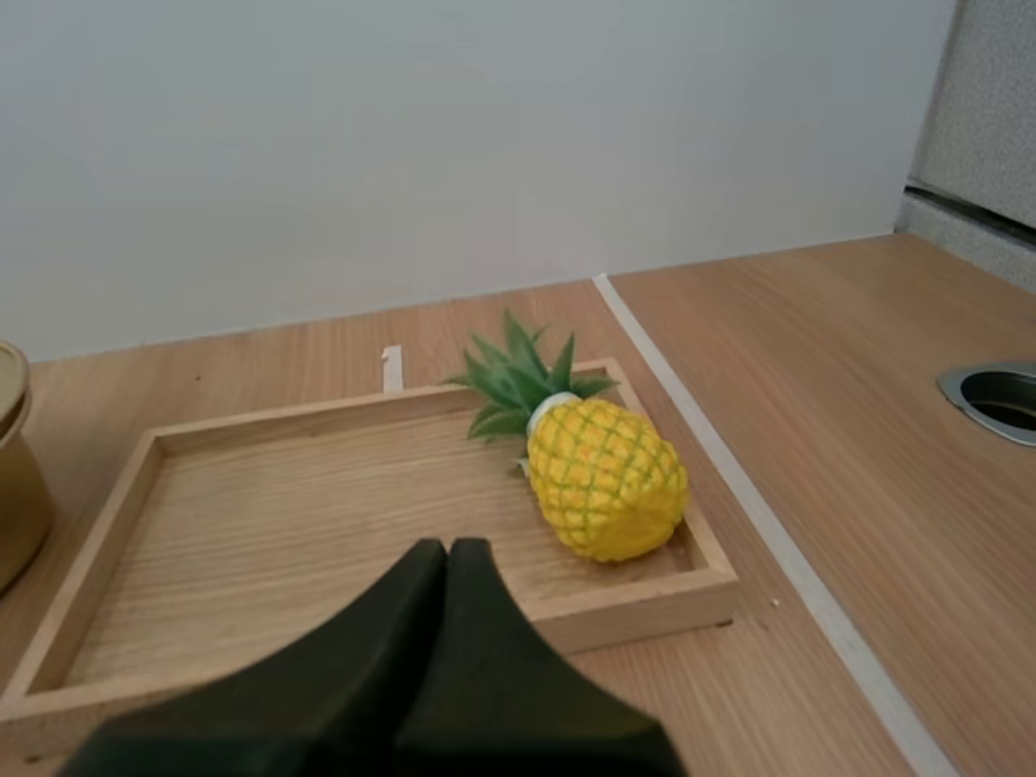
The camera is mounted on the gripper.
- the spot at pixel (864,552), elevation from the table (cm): 0.0
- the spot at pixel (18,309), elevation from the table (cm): 4.3
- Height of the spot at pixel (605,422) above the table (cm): 6.5
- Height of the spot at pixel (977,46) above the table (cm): 13.9
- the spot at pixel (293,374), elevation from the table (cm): 0.0
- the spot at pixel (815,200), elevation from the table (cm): 3.8
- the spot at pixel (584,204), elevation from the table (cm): 6.0
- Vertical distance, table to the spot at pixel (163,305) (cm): 3.0
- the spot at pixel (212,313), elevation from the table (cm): 1.9
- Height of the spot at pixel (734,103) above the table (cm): 11.8
